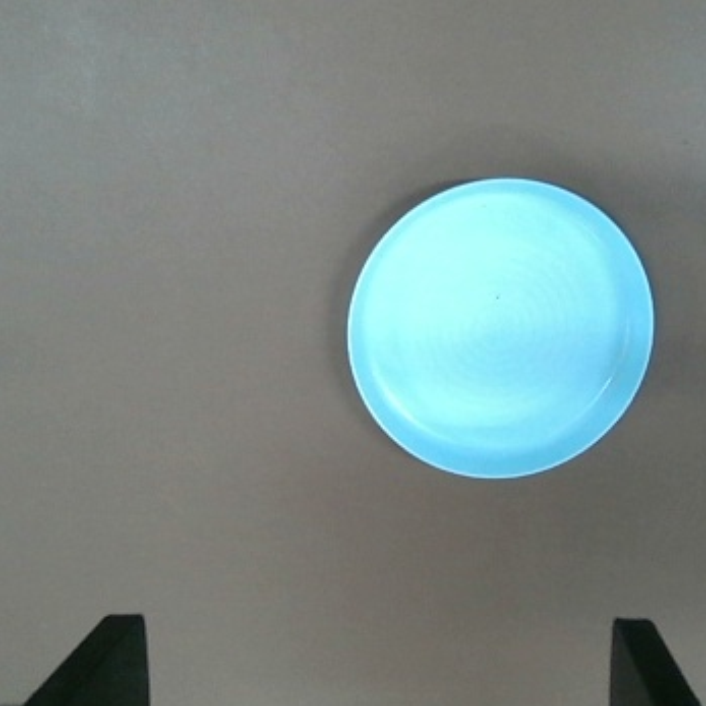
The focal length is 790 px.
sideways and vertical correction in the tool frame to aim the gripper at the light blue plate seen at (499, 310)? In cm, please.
Right by 5.4 centimeters / up by 6.7 centimeters
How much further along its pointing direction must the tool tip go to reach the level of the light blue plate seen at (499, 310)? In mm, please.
328 millimeters
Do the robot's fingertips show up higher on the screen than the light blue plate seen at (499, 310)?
No
